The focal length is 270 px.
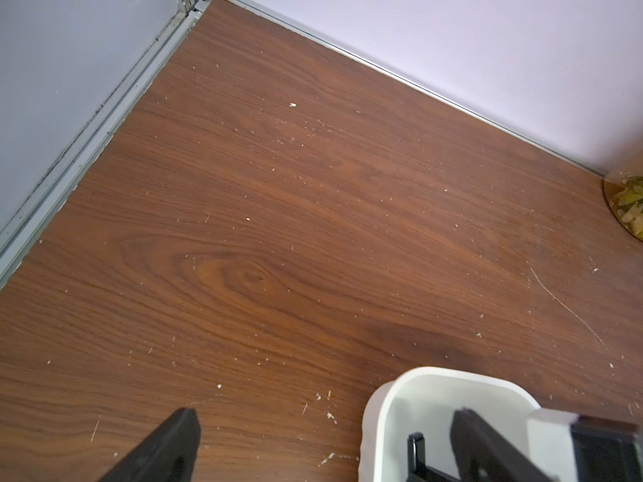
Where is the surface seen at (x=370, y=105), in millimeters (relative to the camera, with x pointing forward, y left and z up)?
(428, -77, 196)

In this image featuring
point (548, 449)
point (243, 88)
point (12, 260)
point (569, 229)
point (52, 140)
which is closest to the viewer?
point (548, 449)

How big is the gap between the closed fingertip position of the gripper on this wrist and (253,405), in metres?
0.17

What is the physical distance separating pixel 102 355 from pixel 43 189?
17.2 cm

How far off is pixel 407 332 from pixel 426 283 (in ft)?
0.21

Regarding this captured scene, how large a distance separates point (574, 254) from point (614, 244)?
106mm

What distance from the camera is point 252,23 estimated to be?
0.44m

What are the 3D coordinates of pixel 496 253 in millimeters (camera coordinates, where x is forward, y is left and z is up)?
(370, -243, -17)

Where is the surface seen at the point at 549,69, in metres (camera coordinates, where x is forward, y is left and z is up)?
(0.406, -0.338, 0.237)

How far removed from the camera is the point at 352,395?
25.4 centimetres

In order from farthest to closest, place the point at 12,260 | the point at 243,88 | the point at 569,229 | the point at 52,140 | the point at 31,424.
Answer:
the point at 569,229
the point at 243,88
the point at 52,140
the point at 12,260
the point at 31,424

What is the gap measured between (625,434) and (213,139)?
0.40 meters

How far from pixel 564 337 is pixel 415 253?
0.741ft

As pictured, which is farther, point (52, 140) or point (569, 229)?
point (569, 229)

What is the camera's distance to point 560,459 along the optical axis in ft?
0.43

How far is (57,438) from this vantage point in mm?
197

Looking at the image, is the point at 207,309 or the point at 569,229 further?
the point at 569,229

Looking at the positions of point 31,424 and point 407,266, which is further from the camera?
point 407,266

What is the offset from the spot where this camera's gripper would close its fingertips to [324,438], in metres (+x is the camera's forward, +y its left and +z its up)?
(0.142, -0.001, -0.112)

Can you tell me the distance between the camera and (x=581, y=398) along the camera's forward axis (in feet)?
1.03

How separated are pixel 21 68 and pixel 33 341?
23.2cm

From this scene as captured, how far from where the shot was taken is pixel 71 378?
21.3 centimetres

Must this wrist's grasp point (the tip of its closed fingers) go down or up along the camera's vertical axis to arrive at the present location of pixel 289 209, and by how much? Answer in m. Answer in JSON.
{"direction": "up", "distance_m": 0.089}

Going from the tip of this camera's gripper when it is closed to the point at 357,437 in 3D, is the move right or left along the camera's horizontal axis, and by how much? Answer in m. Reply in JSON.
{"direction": "right", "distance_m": 0.031}

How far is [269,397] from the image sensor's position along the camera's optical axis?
0.781 feet

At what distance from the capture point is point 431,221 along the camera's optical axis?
36.4cm

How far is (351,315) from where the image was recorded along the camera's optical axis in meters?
0.29
